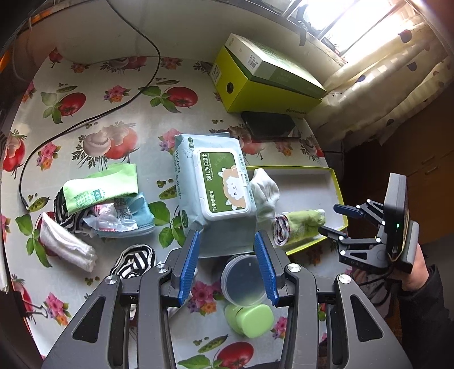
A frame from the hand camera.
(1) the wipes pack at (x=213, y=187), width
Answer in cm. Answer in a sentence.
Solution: Edge to edge, the wipes pack at (x=213, y=187) spans 9.7 cm.
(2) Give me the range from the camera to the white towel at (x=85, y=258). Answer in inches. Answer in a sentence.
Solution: In this image, the depth of the white towel at (x=85, y=258) is roughly 5.9 in.
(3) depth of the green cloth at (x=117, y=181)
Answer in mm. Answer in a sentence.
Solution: The green cloth at (x=117, y=181) sits 197 mm from the camera.
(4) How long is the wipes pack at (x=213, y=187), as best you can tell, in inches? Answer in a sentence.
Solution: The estimated length of the wipes pack at (x=213, y=187) is 6.6 in.
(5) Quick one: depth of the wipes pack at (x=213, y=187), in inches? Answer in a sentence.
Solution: From the viewpoint of this photo, the wipes pack at (x=213, y=187) is 8.2 in away.
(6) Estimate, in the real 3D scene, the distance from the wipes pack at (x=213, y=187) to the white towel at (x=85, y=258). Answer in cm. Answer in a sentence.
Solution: The wipes pack at (x=213, y=187) and the white towel at (x=85, y=258) are 18.8 cm apart.
